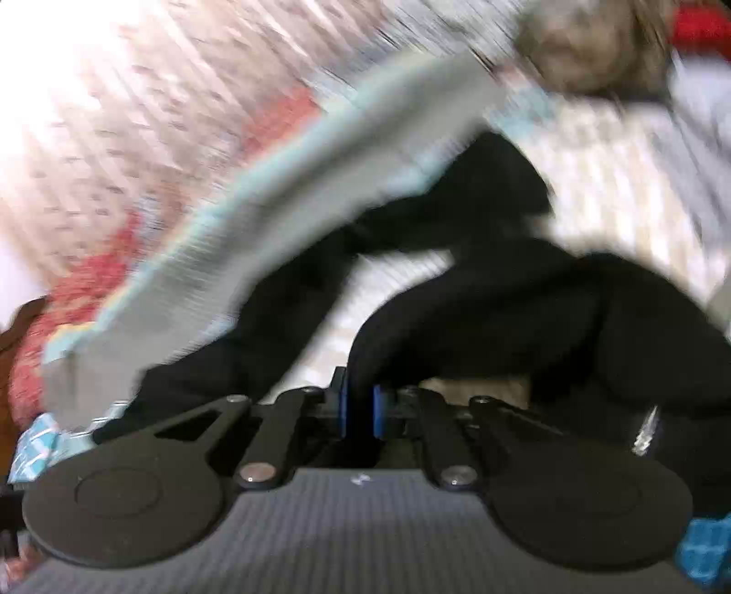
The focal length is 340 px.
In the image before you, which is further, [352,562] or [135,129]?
[135,129]

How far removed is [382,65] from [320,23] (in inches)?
23.95

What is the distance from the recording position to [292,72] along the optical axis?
3.600ft

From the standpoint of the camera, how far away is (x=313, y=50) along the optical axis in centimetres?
106.1

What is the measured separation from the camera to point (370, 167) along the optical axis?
0.53 meters

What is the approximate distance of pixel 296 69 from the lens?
1093 mm

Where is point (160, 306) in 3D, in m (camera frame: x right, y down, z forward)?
(-0.426, 0.023, 0.644)

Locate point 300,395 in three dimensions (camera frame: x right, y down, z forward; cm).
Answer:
(-1.6, 2.8, 9.2)

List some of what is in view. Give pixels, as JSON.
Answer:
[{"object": "pants", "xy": [526, 311]}]

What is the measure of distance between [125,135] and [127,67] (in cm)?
28.8

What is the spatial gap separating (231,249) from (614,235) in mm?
594

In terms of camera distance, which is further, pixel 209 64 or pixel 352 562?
pixel 209 64

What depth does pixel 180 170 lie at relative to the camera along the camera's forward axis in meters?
0.96

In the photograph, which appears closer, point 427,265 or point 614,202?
point 614,202

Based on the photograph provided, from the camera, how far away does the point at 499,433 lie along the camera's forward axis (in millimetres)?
67

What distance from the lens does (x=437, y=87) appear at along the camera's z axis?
1.684ft

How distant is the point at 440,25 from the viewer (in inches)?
24.55

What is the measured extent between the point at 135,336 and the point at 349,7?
1338 mm
